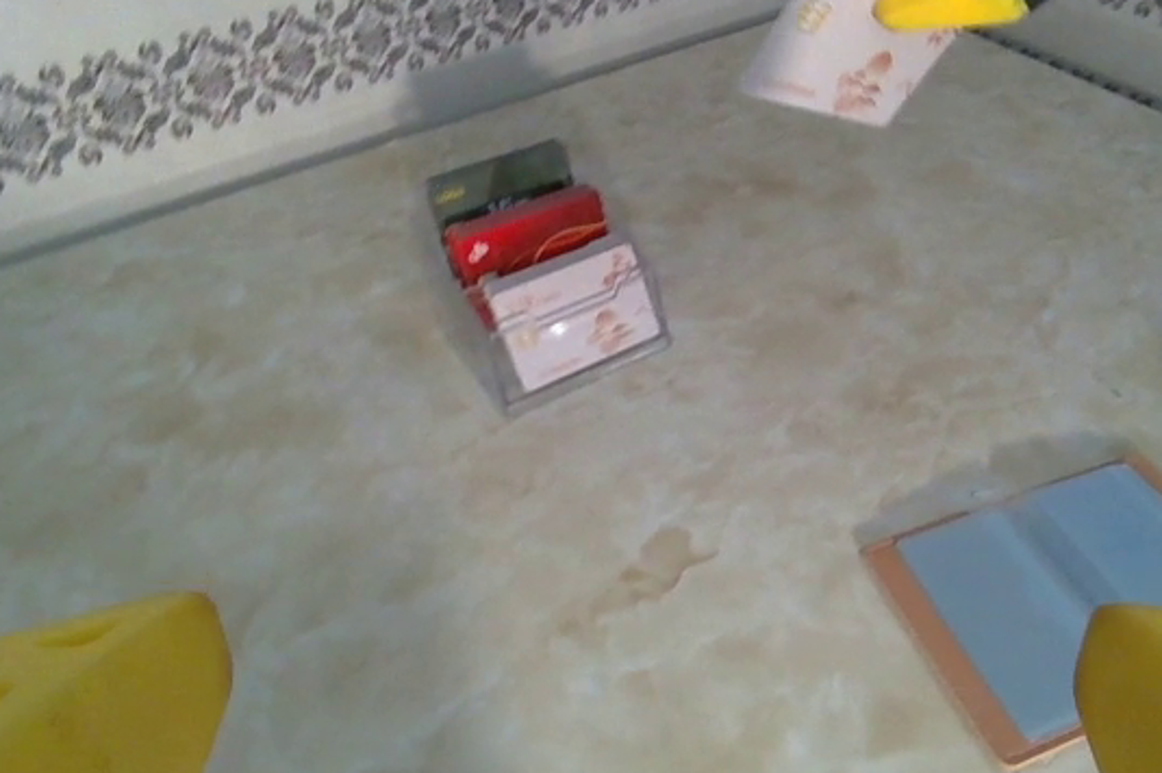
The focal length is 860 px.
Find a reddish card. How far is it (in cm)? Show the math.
Location: (515, 237)
Edges: (450, 259), (603, 210)
Size in pixels = √((603 - 450)² + (259 - 210)²) = 161 px
Real size ≈ 9.2 cm
Depth = focal length · real size / size in pixels = 860 · 9.2 / 161 = 49.1 cm
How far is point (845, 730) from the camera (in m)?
0.33
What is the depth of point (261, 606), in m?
0.37
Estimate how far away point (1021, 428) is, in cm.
44.5
